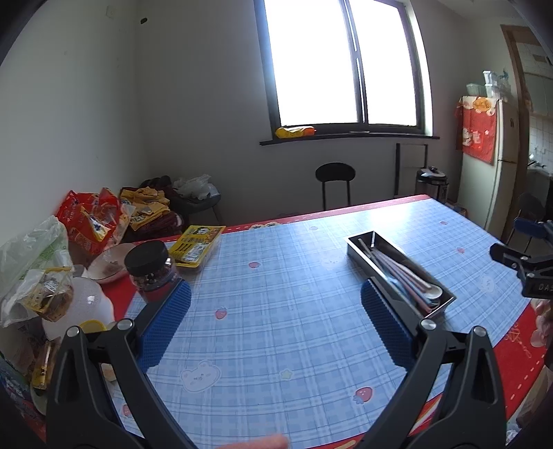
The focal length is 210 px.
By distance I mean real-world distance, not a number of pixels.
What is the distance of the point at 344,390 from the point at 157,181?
4.073ft

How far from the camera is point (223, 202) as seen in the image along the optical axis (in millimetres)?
1388

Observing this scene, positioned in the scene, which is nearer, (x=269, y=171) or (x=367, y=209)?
(x=367, y=209)

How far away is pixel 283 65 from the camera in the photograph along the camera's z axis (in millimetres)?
1177

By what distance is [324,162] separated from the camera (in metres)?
1.374

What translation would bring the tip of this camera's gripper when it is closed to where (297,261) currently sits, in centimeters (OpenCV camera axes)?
(4.9, 6.0, 37.2)

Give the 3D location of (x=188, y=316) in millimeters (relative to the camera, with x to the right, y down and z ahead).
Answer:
(-176, 190, 370)

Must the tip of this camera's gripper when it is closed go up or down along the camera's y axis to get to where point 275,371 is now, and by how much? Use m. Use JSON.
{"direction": "down", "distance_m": 0.188}

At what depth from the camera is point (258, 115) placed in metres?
1.211

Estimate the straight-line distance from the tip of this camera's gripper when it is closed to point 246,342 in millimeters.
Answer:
254

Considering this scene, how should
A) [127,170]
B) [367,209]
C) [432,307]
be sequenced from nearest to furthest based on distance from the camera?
[432,307], [367,209], [127,170]

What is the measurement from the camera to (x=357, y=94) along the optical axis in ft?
4.334

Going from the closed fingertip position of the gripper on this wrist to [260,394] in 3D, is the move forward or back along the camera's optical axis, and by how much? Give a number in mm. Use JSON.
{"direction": "forward", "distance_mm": 95}

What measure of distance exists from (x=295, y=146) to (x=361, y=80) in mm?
780

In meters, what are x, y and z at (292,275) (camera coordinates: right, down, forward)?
(0.035, 0.119, 0.457)

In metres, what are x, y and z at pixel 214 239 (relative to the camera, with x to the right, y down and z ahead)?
(-0.167, 0.049, 0.557)

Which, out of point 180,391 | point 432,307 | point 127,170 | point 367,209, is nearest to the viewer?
point 180,391

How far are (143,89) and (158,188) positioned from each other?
71.7 cm

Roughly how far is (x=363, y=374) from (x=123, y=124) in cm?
141.4

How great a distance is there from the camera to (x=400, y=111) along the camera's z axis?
1.424 metres

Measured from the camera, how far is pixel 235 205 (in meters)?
1.408

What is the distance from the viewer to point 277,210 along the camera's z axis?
1.461m

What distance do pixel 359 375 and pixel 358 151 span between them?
1.433 meters

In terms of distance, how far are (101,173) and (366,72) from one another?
72.83 inches

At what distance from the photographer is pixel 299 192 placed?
1.431 metres

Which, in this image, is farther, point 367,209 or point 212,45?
point 212,45

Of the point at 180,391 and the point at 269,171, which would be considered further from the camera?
the point at 269,171
